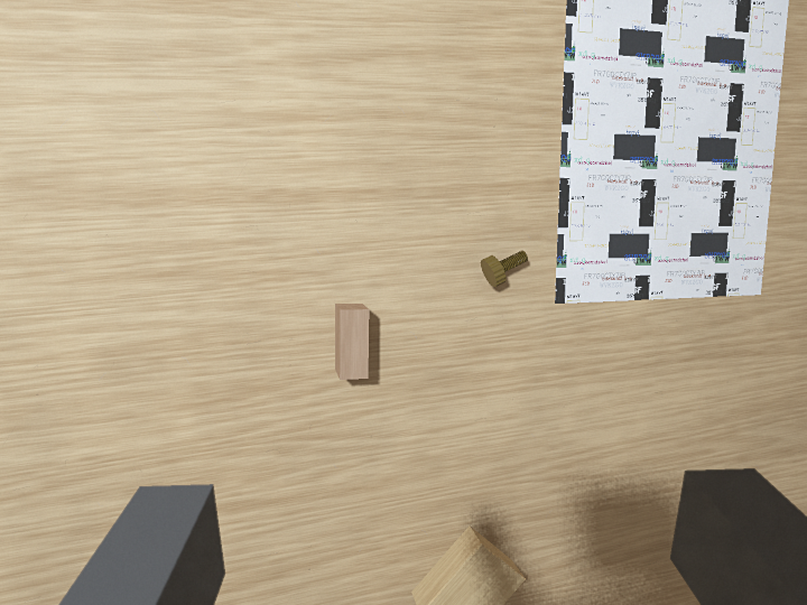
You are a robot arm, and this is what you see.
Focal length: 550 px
In the image seen by the wrist camera, must the arm shift upward or downward to aim at the block at (470,575)?
[1] down
[2] up
Answer: [1] down
Need the left-right offset of the bolt at (498,269) wrt the fingertips.
[1] 7 cm to the left
[2] 7 cm to the right
Answer: [2] 7 cm to the right
What is the lateral distance, with direction, from the gripper tips to the block at (351,341)?
[1] 4 cm to the right
[2] 4 cm to the left
Answer: [2] 4 cm to the left
Before grasping the block at (470,575), should you move the gripper right?
[1] No
[2] Yes
Answer: [2] Yes
How do I reposition the tool tip sideways and up or down so it's aimed at the spot at (513,520)?
[1] 10 cm to the left, then 26 cm down
[2] 10 cm to the left, then 26 cm up
[3] 10 cm to the right, then 26 cm up
[4] 10 cm to the right, then 26 cm down
Answer: [4] 10 cm to the right, then 26 cm down
